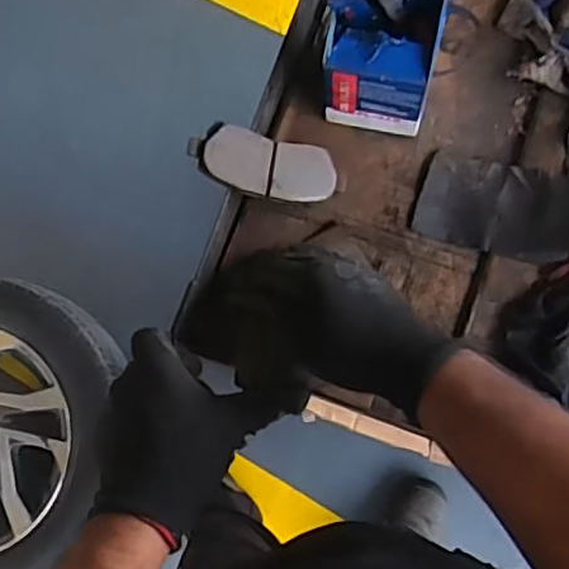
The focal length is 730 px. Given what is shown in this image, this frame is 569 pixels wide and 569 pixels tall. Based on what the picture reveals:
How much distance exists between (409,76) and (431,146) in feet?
0.274

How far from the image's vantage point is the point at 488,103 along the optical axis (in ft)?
1.990

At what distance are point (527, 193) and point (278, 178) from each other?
0.190 meters

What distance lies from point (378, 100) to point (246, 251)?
150 mm

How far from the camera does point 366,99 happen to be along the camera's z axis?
1.819ft

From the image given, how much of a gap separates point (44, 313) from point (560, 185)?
0.987 meters

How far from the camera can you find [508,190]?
575 millimetres

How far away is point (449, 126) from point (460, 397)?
272 millimetres

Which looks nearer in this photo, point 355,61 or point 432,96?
point 355,61

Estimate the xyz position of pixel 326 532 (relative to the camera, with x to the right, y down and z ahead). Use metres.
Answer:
(0.034, 0.199, 0.572)

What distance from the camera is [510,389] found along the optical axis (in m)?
0.402

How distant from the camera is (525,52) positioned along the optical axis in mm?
607

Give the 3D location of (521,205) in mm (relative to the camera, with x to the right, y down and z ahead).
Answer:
(179, -59, 569)

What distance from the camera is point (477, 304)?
1.822 ft

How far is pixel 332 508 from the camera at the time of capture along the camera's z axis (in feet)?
4.327

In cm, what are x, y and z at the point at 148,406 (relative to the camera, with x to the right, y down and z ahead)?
(-8.7, 7.8, 45.7)

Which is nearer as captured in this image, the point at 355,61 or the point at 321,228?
the point at 355,61

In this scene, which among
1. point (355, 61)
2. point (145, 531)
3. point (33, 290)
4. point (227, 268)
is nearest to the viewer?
point (145, 531)

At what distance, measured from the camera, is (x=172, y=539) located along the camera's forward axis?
41.4 cm

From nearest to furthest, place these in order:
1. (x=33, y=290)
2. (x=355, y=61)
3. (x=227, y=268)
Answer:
(x=355, y=61), (x=227, y=268), (x=33, y=290)

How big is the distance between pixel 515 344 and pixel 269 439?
897 mm

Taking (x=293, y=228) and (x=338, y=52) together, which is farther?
(x=293, y=228)

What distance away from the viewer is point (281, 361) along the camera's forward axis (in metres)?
0.492
